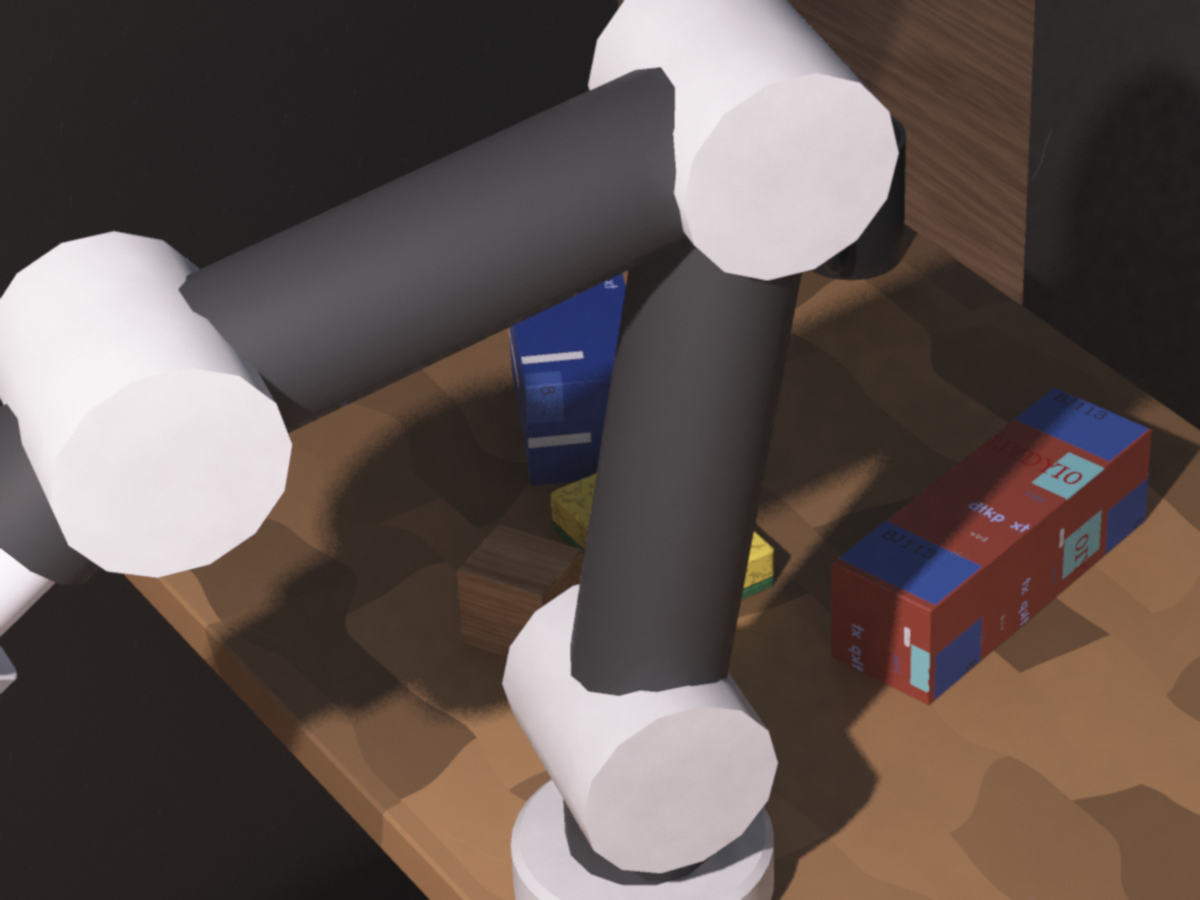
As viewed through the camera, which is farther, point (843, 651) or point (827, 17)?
point (827, 17)

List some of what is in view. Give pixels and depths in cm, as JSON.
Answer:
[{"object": "block", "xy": [511, 585], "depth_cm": 188.5}]

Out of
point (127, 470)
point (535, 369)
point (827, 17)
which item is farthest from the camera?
point (827, 17)

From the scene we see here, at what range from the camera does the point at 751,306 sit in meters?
1.545

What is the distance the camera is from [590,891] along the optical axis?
1.718 m

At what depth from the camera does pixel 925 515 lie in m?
1.898

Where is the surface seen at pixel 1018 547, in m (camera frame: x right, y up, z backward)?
(0.219, -0.051, -1.883)

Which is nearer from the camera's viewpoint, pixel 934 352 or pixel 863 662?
pixel 863 662

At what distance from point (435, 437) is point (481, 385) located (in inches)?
2.23

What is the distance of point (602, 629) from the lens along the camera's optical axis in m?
1.646

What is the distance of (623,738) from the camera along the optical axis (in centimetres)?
163.8

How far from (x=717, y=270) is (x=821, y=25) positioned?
2.396m

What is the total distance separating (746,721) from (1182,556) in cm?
40.1

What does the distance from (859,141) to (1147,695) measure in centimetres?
48.8

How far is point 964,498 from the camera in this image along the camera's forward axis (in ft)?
6.263

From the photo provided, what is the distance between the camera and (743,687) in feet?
6.199

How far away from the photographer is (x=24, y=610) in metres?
1.473

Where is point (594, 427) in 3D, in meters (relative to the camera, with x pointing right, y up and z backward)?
(-0.003, 0.013, -2.018)
